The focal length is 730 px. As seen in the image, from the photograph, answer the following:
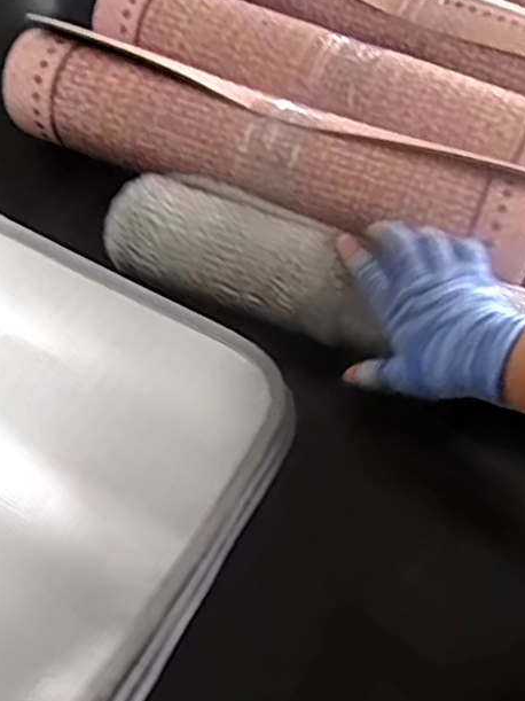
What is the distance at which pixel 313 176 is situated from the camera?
0.609m

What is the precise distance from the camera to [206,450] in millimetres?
539

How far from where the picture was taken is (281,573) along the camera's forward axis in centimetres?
55.5

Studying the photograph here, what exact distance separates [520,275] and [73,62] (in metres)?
0.439

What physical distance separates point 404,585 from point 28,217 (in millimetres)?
463

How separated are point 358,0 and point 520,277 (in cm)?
36.9

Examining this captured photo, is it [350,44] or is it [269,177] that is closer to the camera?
[269,177]

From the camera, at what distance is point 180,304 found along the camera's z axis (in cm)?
60.5

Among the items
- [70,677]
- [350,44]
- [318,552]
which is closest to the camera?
[70,677]

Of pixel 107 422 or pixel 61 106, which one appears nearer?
pixel 107 422

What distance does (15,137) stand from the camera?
0.744 meters

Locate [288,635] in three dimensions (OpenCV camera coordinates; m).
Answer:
(0.019, 0.207, 0.540)

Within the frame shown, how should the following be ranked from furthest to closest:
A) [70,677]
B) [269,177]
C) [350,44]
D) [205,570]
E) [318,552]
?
[350,44] → [269,177] → [318,552] → [205,570] → [70,677]

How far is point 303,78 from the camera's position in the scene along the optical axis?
691 millimetres

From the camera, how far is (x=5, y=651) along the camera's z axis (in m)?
0.460

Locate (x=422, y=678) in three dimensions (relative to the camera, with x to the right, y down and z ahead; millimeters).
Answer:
(115, 234, 525)

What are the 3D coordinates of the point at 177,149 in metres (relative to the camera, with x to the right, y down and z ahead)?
(-0.076, -0.180, 0.647)

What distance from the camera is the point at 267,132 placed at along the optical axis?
0.626 metres

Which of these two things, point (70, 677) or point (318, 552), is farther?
point (318, 552)

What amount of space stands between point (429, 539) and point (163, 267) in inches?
12.04

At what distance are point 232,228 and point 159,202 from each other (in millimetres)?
68

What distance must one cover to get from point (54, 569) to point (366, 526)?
0.230m

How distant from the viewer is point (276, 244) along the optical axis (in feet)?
1.935
